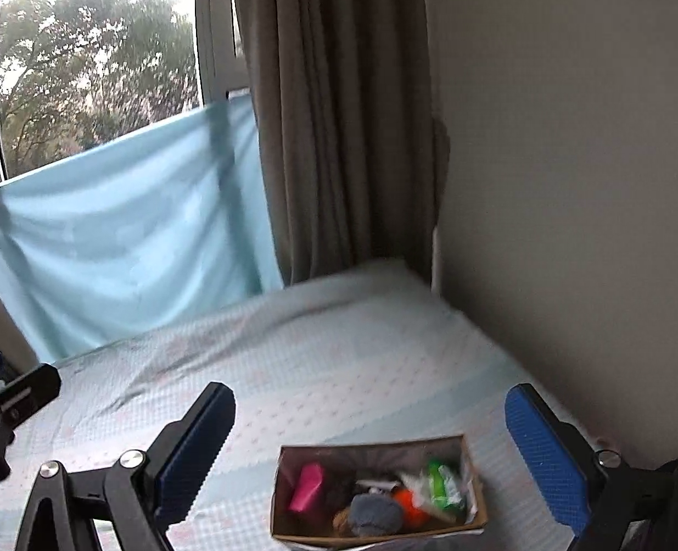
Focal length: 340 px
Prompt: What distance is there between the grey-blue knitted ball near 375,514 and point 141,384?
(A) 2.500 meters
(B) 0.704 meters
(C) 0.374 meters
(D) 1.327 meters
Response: (B)

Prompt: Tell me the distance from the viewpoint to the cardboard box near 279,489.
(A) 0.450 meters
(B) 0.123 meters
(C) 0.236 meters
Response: (A)

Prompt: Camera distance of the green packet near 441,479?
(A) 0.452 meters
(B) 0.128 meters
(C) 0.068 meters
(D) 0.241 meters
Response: (A)

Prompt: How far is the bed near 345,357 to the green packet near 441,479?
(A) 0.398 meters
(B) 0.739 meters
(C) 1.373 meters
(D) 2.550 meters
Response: (A)

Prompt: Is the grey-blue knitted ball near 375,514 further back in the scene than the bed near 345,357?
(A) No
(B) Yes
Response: (A)

